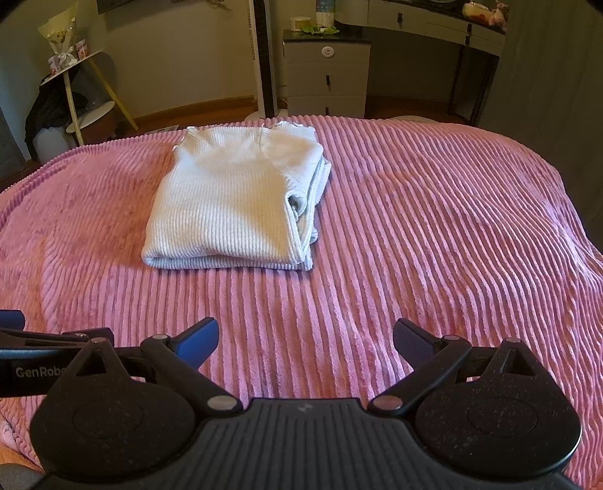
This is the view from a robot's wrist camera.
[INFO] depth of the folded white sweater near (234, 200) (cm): 29.5
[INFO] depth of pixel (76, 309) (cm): 26.3
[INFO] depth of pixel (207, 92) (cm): 152.1
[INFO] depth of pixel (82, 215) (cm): 36.2
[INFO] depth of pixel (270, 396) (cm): 22.4
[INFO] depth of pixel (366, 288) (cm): 28.1
